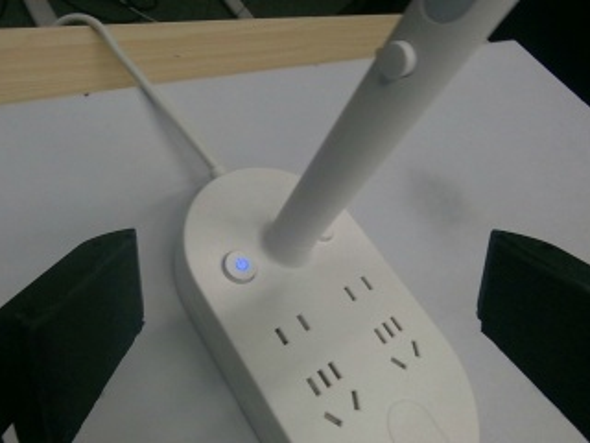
I'm trying to tell which is farther from the camera, point (474, 425) or point (122, 17).
Point (122, 17).
Report the depth value at point (19, 322). A rough figure will do.
0.06 m.
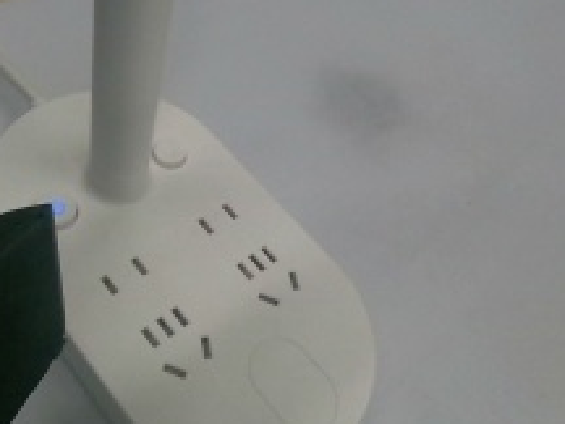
I'm trying to tell which is farther from the camera, point (257, 383) or point (61, 108).
Point (61, 108).
Report the depth value at point (323, 121). A rough figure will do.
0.32 m.
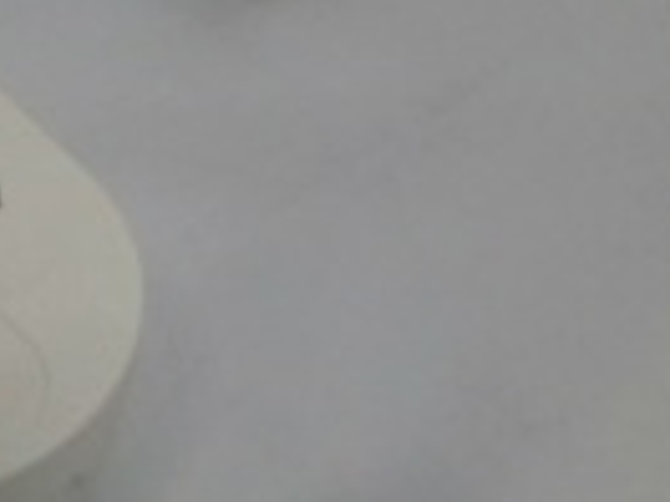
I'm trying to tell which is farther from the camera, point (373, 327) or point (58, 443).
Point (373, 327).
Report the depth value at point (266, 2). A rough figure will do.
0.34 m.
